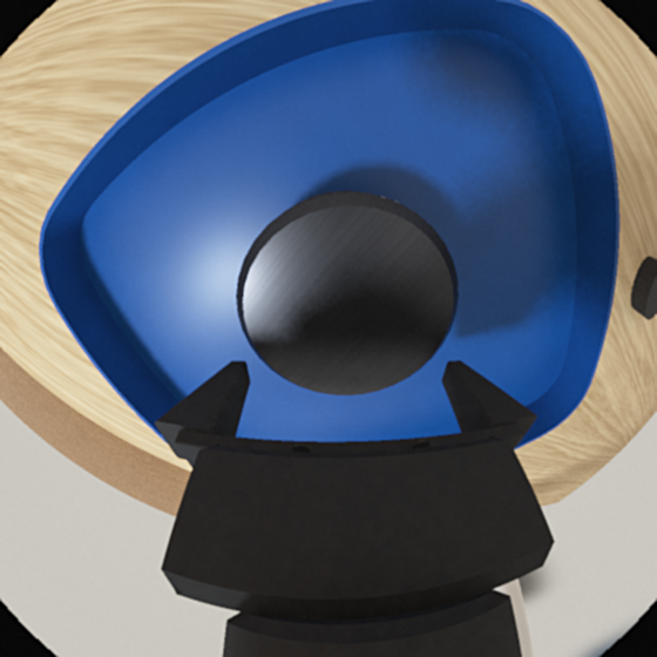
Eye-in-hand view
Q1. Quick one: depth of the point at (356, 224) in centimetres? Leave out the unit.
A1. 7.6

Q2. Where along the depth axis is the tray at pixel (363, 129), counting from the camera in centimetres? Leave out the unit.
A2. 8.7

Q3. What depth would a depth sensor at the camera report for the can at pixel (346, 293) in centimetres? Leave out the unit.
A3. 8.8

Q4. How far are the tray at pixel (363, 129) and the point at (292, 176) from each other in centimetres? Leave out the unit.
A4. 3.6

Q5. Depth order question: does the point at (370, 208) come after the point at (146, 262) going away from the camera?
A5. No.

